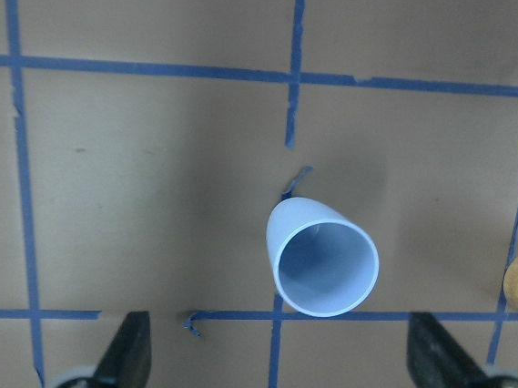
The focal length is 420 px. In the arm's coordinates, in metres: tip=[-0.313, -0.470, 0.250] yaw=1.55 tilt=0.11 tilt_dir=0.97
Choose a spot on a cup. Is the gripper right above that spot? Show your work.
Cup: pixel (324, 260)
Where the gripper would land: (235, 188)
Gap right in the image ≈ 0.077 m
Gap up in the image ≈ -0.061 m
Image right, in the arm's axes = (cos(yaw), sin(yaw)) = (cos(1.55), sin(1.55)) = (0.021, 1.000)
Image up, in the arm's axes = (-sin(yaw), cos(yaw)) = (-1.000, 0.021)
Move = gap right × image right + gap up × image up = 0.077 × (0.021, 1.000) + (-0.061) × (-1.000, 0.021) = (0.063, 0.076) m
New position = tip + move = (-0.313, -0.470) + (0.063, 0.076) = (-0.250, -0.394) m
Distance to move = √(0.063² + 0.076²) = 0.099 m
Lined up (within 0.02 m)? 0.099 ≥ 0.02, so no
